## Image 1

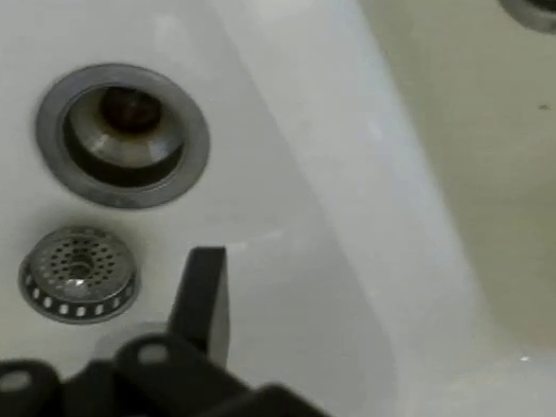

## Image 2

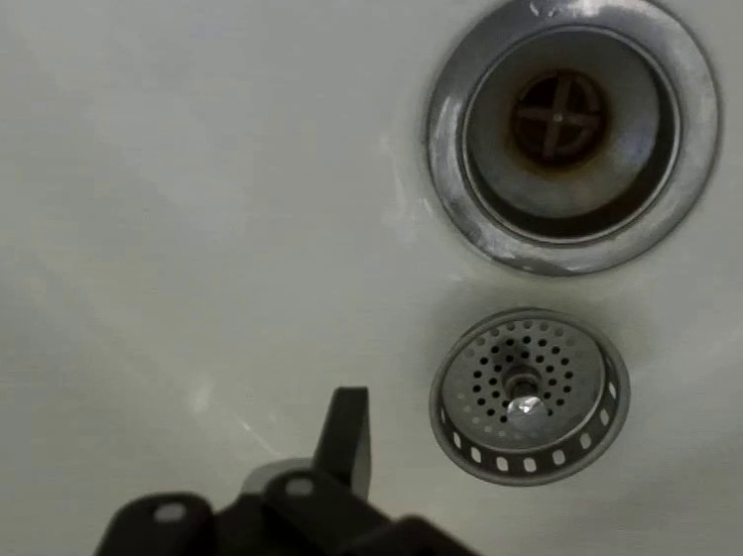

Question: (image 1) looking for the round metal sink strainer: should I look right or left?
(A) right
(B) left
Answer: B

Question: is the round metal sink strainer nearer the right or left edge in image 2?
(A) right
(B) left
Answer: A

